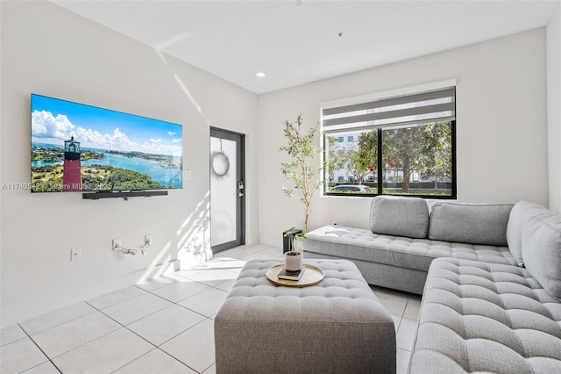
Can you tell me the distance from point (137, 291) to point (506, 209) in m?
3.83

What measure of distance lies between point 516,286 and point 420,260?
856 millimetres

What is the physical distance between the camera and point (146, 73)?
3.11 meters

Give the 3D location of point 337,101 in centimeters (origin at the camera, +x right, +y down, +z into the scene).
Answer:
(84, -127, 400)

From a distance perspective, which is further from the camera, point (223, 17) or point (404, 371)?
point (223, 17)

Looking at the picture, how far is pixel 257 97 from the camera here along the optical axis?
482 centimetres

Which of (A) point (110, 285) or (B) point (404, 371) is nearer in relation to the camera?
(B) point (404, 371)

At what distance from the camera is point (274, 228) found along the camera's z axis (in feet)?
15.3

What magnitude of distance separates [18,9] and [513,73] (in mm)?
4701

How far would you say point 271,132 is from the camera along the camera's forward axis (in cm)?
467

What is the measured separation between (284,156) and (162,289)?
104 inches

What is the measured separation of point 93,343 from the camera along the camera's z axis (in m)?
1.91

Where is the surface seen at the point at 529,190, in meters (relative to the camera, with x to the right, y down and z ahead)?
(2.65, 0.03, 2.85)

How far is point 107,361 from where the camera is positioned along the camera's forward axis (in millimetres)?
1730

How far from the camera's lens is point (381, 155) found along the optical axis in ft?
12.4

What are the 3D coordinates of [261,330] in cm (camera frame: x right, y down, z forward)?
(-10, 75, 141)

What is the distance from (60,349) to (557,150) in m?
4.40

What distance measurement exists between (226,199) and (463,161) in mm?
3316

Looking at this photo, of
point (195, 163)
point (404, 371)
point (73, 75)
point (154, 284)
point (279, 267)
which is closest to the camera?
point (404, 371)

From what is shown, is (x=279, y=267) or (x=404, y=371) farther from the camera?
(x=279, y=267)

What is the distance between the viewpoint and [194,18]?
2.61 m

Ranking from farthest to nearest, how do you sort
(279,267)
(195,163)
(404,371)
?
(195,163) > (279,267) > (404,371)

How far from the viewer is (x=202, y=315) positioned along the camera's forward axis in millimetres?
2314
